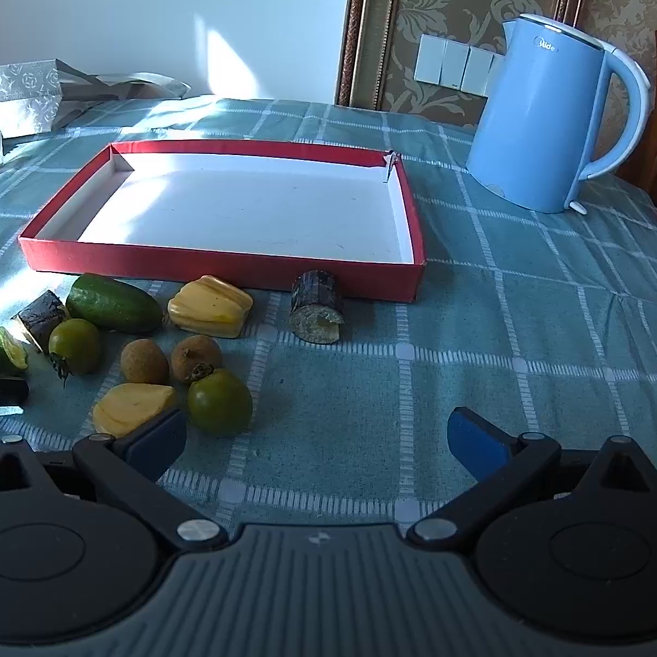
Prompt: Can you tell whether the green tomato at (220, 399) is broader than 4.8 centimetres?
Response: No

